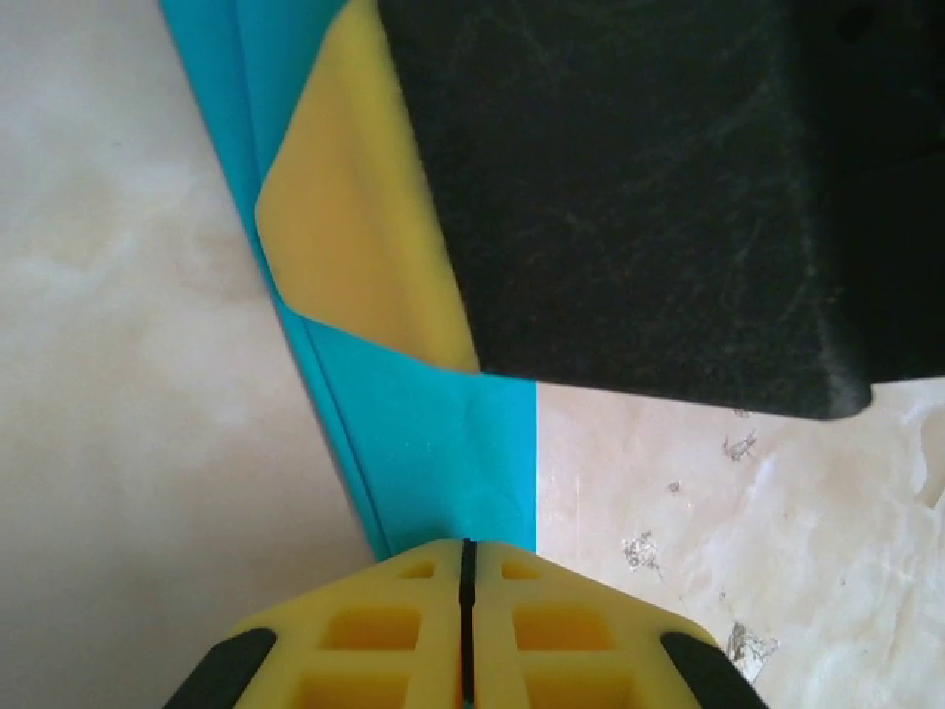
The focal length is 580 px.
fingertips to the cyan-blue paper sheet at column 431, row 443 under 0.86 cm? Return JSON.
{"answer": false}
